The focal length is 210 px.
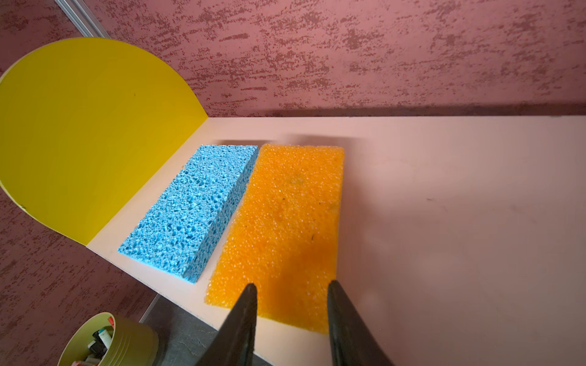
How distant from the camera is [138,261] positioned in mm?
157

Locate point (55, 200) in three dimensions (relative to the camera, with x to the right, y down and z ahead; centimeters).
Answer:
(-20.4, 1.9, 17.9)

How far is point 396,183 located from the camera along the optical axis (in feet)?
0.496

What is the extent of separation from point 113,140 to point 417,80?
383 mm

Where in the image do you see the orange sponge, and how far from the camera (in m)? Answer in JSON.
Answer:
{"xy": [285, 228], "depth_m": 0.127}

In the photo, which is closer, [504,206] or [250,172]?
[504,206]

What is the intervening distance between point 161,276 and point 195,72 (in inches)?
16.40

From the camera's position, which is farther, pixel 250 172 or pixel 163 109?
pixel 163 109

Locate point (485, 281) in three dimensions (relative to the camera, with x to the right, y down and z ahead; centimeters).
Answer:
(9.8, 4.8, 10.3)

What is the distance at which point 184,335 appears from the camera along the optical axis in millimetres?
520

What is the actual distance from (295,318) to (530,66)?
14.25 inches

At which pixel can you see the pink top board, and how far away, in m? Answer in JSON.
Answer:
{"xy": [444, 206], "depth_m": 0.131}

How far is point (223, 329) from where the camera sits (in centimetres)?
6.7

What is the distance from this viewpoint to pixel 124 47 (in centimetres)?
20.9

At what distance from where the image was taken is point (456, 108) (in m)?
0.299

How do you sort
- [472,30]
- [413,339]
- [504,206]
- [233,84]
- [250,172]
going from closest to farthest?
[413,339]
[504,206]
[250,172]
[472,30]
[233,84]

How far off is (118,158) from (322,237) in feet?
0.742

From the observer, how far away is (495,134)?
154 millimetres

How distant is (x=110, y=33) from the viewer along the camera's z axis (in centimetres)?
46.5
